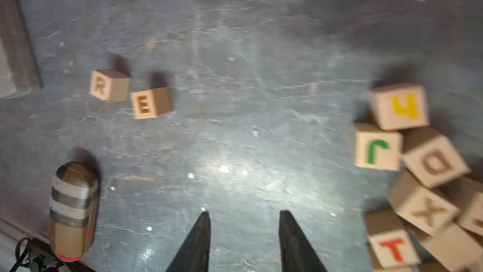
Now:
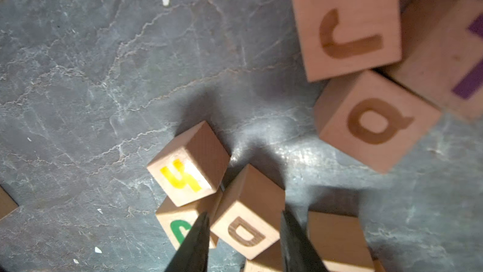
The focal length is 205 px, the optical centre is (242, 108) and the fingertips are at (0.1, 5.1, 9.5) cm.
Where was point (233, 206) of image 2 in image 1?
[438, 139]
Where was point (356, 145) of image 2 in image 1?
out of view
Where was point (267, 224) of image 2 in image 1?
[461, 158]
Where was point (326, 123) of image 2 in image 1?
out of view
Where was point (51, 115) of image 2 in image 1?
[268, 46]
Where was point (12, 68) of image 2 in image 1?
[260, 5]
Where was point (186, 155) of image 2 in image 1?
[420, 92]
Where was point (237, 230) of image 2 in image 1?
[429, 159]
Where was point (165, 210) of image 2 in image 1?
[369, 130]
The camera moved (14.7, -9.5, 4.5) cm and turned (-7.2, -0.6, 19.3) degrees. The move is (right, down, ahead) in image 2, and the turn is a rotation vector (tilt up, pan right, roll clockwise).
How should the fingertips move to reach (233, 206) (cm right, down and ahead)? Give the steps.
Match in image 1: (438, 139)
Lens distortion: small
Without the rotation = (438, 139) rotated by (7.2, 0.6, -19.3) degrees = (439, 46)
Disparity in x = 439 - 233 = 206 px
Pixels from centre = 439 - 242 = 197 px
Depth = (focal length * move right - pixels from centre * move ahead) / disparity = (205 * 14.7 - 197 * 4.5) / 206 = (3013.5 - 886.5) / 206 = 2127 / 206 = 10.3 cm
Right of the camera: about -0.5 cm
Down from the camera: about 4.6 cm
From the fingertips = (right, down, depth) - fingertips = (-0.5, 4.6, 10.3) - (0.1, 5.1, 9.5) = (-0.6, -0.5, 0.8) cm
Between the fingers? maybe
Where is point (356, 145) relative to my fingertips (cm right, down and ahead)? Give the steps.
Match in image 1: out of view, so can't triangulate
Estimated depth: about 7.9 cm
Right of the camera = (x - centre x) * depth / focal length = (356 - 242) * 7.9 / 205 = 4.4 cm
Down from the camera = (y - centre y) * depth / focal length = (145 - 108) * 7.9 / 205 = 1.4 cm
From the fingertips = (right, down, depth) - fingertips = (4.4, 1.4, 7.9) - (0.1, 5.1, 9.5) = (4.3, -3.7, -1.6) cm
Between the fingers? no
